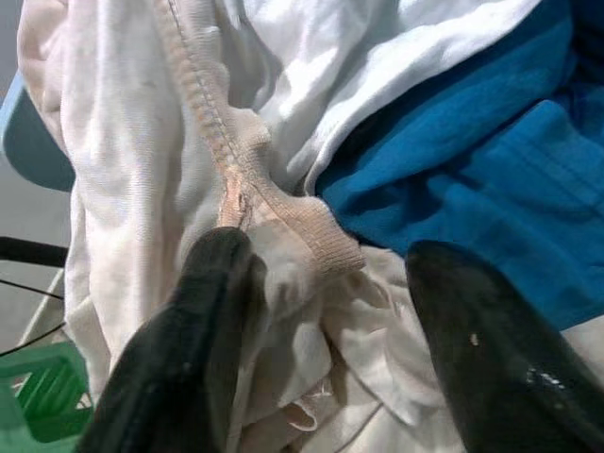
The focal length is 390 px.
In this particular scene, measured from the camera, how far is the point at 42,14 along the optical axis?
0.562 ft

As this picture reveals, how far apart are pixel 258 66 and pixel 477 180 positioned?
0.268ft

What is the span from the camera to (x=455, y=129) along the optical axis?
0.113 metres

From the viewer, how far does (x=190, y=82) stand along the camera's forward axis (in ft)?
0.395

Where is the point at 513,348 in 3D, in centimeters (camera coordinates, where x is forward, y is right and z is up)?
(6.1, 3.4, -2.0)

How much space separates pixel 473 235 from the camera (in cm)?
11.8

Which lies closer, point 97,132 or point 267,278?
point 267,278

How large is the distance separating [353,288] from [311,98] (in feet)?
0.204

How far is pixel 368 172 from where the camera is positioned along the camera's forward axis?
120mm

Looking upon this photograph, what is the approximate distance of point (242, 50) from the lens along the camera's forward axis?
129 millimetres

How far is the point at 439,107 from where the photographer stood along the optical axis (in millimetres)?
115

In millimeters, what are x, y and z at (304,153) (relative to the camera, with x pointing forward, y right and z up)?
(126, 0, 25)

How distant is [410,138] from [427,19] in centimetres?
3.7

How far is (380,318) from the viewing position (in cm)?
11.4

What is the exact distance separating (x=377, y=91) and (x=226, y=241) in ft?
0.212

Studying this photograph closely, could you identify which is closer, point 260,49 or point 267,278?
point 267,278

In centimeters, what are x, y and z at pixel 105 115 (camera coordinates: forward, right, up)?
(12.3, -6.5, 3.7)

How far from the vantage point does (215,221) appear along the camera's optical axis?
0.120 m

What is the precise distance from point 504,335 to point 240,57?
0.115m
